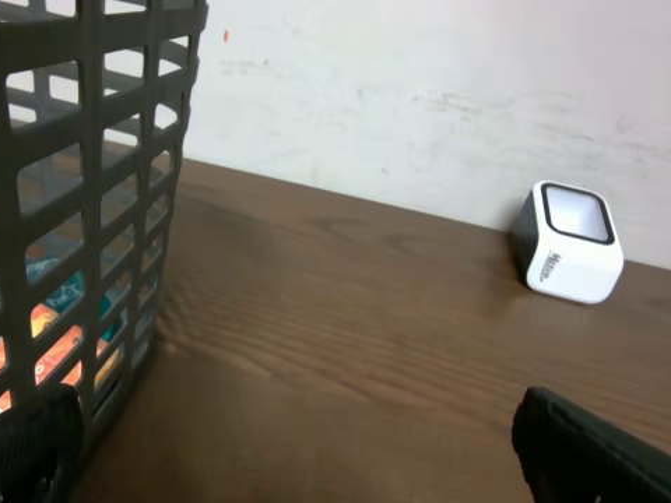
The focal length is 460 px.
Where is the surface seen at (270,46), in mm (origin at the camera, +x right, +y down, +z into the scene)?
(-78, -243, 532)

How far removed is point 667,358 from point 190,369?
0.427 m

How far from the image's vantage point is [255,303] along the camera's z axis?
38.1 cm

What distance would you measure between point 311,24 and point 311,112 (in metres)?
0.099

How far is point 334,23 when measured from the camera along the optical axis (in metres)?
0.513

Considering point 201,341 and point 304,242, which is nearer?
point 201,341

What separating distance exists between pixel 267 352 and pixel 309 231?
19.8cm

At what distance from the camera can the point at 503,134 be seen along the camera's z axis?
0.547 meters

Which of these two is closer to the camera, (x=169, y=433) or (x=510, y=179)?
(x=169, y=433)

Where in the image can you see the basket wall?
(111, 210)

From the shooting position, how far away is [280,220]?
0.512 meters

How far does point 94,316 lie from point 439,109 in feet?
1.531

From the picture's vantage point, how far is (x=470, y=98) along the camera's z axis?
1.749 ft

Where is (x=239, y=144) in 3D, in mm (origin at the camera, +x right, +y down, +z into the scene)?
(-128, -142, 594)

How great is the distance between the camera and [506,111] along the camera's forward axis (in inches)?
21.05

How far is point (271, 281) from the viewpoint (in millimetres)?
413

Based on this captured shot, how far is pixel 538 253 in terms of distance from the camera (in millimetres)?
470

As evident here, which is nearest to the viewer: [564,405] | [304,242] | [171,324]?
[564,405]
